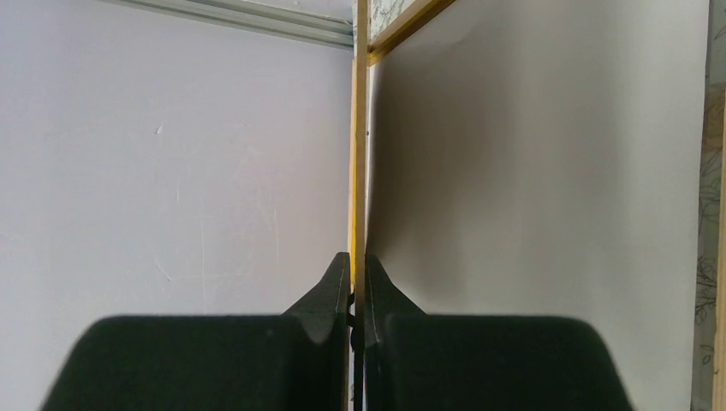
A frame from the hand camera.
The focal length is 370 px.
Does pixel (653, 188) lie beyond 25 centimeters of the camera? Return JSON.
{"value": false}
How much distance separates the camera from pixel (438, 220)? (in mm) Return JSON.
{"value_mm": 360}
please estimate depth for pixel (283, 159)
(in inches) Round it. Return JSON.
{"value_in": 22}
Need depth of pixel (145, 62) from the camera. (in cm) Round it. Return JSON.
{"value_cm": 51}
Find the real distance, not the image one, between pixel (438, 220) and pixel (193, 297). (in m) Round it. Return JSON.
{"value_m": 0.34}
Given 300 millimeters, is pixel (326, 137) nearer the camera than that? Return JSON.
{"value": false}
